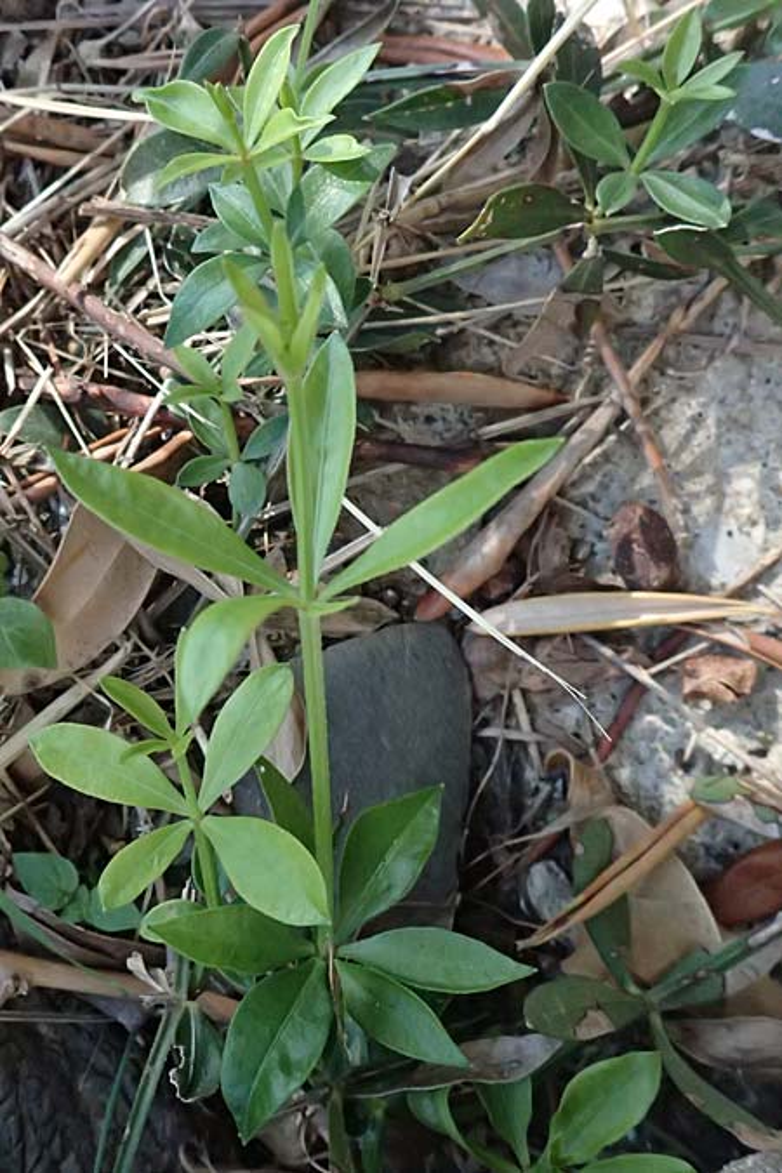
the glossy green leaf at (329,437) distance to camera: 286 millimeters.
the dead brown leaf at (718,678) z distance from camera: 363 millimeters.
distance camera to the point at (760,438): 373 millimeters.
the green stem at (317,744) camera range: 295 millimeters.
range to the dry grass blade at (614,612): 368 millimeters.
